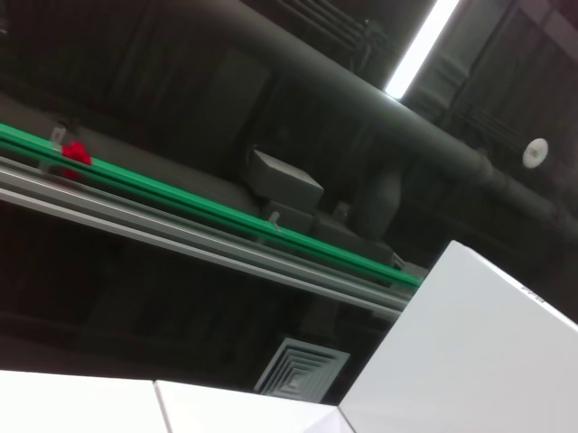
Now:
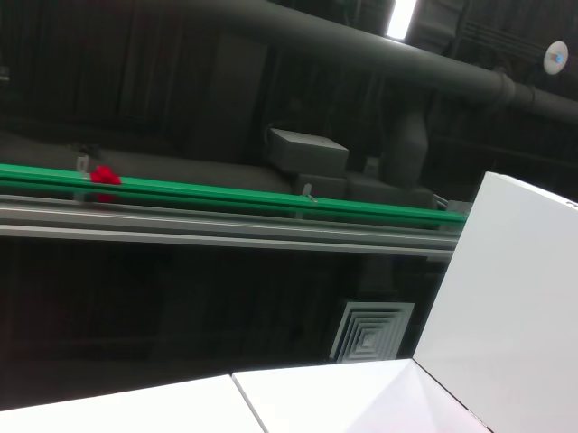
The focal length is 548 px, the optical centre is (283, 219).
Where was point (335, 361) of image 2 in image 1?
[259, 393]
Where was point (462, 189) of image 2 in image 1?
[421, 255]
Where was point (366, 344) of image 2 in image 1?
[293, 383]
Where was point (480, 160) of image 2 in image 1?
[443, 232]
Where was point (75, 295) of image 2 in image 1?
[12, 265]
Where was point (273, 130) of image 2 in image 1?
[256, 151]
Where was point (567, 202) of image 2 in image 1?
[522, 288]
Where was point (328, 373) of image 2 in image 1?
[251, 401]
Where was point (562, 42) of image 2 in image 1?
[544, 140]
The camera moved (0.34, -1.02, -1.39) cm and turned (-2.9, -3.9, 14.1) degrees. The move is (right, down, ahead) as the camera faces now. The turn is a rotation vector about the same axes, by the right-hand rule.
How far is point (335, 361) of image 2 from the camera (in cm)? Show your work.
Same point in image 1: (259, 393)
Lens distortion: small
With the camera's turn undone = (259, 393) rotated by (2.9, 3.9, -14.1) degrees = (335, 360)
Parallax in y = 360 − 361 = -1 px, too small to triangulate
Estimated depth ≈ 323.9 cm
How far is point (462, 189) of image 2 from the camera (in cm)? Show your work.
Same point in image 1: (421, 255)
Lens distortion: small
With the camera's turn undone = (421, 255) rotated by (2.9, 3.9, -14.1) degrees = (462, 188)
Parallax in y = 188 − 189 = -1 px, too small to triangulate
Estimated depth ≈ 424.8 cm
